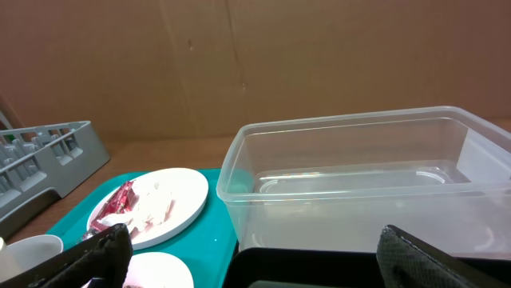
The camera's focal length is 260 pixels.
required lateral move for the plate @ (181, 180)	Left
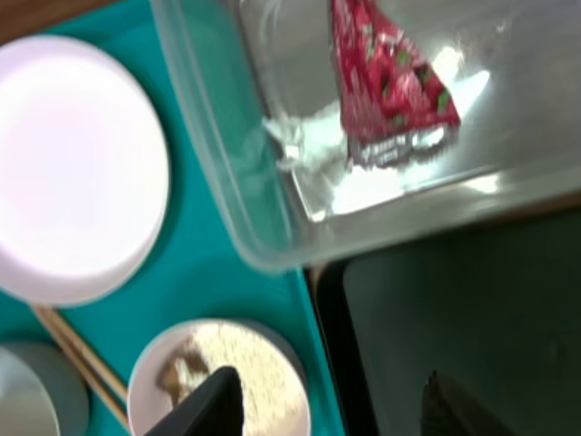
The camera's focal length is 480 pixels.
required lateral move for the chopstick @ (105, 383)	Left
